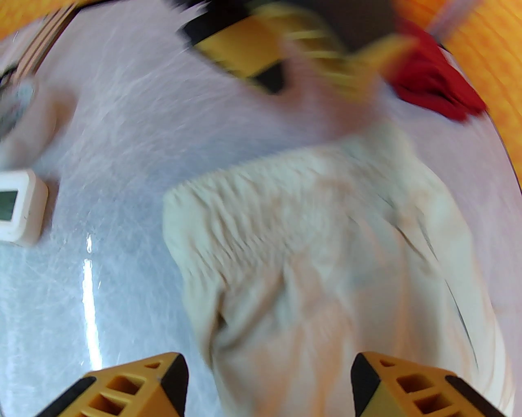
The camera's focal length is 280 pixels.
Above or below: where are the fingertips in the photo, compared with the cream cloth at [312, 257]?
below
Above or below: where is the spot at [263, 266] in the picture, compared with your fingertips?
above
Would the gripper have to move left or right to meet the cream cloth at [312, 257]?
right
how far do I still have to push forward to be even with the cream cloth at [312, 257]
about 0.093 m
